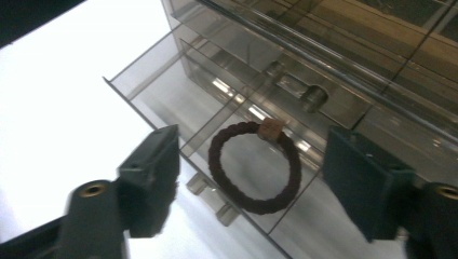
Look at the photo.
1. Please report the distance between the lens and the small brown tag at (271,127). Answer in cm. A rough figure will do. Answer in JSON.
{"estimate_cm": 15}
